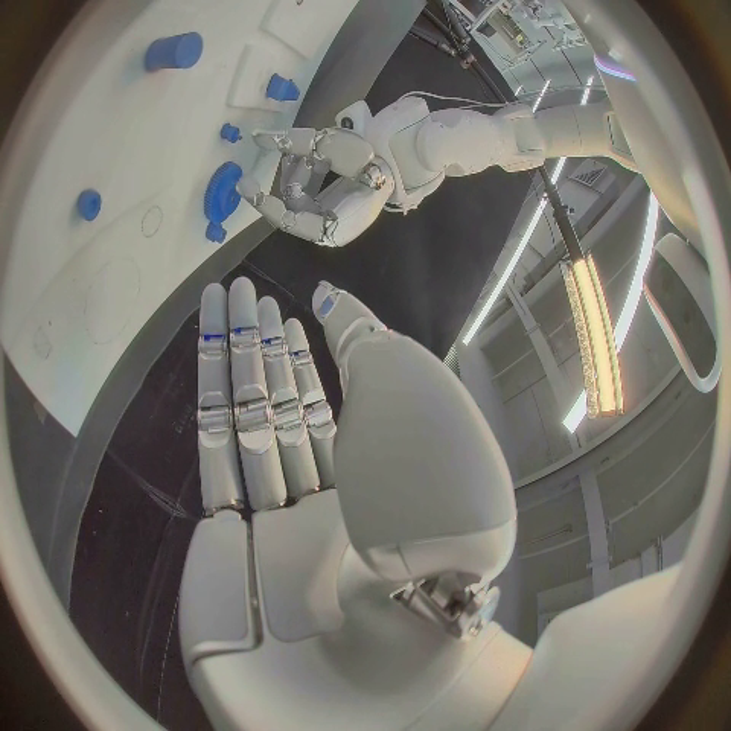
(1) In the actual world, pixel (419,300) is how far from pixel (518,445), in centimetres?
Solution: 207.0 cm
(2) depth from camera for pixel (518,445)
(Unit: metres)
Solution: 1.920 m
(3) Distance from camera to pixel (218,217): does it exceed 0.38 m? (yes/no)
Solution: no
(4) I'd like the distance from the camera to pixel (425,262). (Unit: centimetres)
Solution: 96.0 cm
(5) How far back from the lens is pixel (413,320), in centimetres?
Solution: 108.5 cm
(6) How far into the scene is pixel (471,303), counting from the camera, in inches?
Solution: 42.2 in
